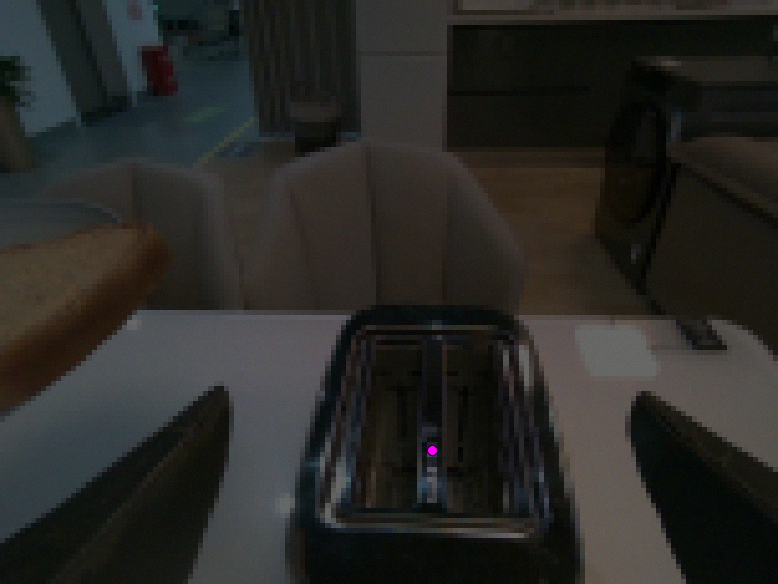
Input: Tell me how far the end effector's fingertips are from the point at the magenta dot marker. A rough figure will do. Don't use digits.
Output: Twenty centimetres
